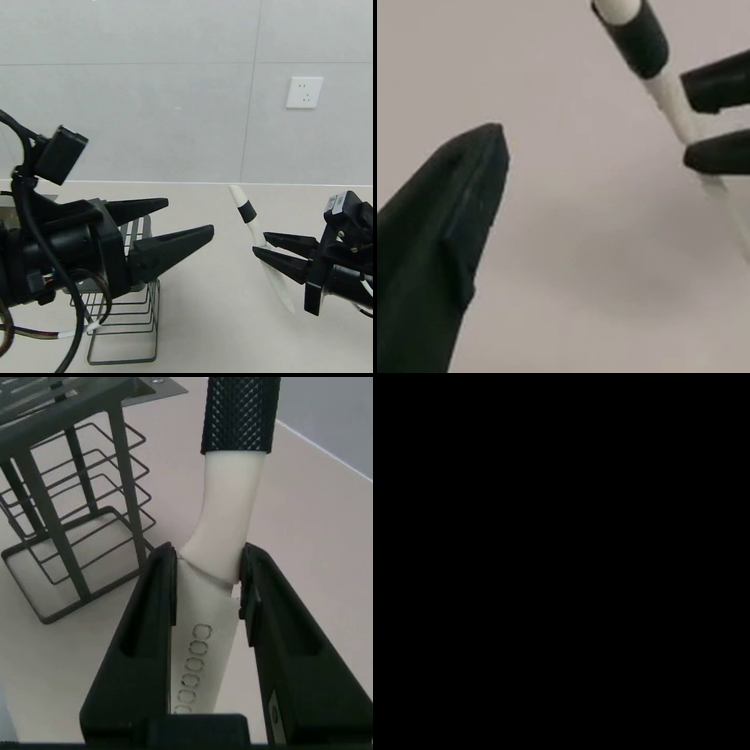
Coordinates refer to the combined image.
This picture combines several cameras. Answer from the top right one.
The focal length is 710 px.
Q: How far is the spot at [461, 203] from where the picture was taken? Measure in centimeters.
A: Approximately 11.0 cm.
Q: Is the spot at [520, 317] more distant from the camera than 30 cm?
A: yes
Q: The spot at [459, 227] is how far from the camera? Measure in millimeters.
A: 108 mm.
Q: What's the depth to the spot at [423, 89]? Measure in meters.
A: Somewhere near 0.606 m.
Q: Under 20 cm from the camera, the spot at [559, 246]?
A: no
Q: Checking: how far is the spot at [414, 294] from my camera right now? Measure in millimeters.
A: About 95 mm.
